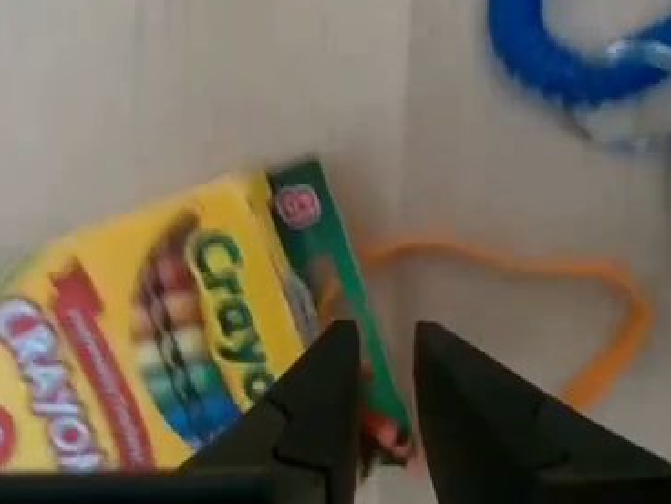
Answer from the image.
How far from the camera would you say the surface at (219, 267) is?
12.4 cm.

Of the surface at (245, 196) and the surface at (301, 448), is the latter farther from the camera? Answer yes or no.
No.

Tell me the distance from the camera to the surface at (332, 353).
8.9 cm.

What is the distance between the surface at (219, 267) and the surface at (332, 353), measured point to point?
4.4 cm.

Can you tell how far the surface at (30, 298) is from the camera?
13.1 cm.

